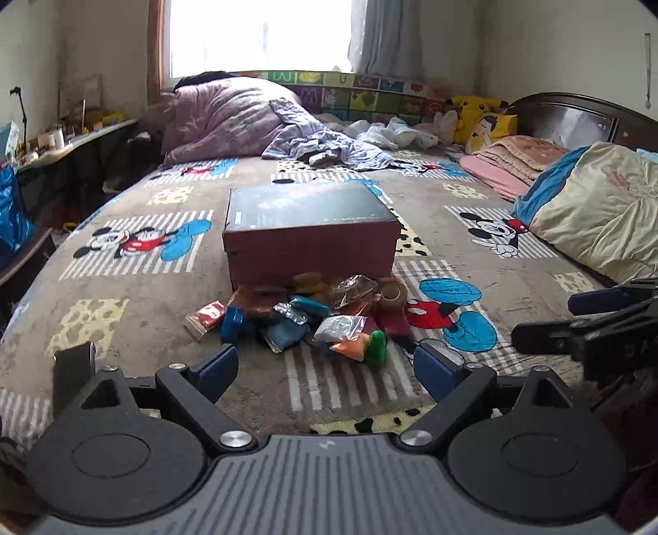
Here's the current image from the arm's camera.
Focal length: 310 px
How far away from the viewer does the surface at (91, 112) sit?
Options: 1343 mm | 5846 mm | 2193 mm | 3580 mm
1343 mm
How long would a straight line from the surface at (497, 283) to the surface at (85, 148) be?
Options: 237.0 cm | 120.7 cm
237.0 cm
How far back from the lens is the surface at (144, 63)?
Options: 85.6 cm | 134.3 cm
134.3 cm
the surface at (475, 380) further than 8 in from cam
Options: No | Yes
No
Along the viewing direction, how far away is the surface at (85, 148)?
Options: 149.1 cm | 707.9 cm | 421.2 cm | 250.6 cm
149.1 cm
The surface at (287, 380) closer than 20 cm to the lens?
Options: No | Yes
No
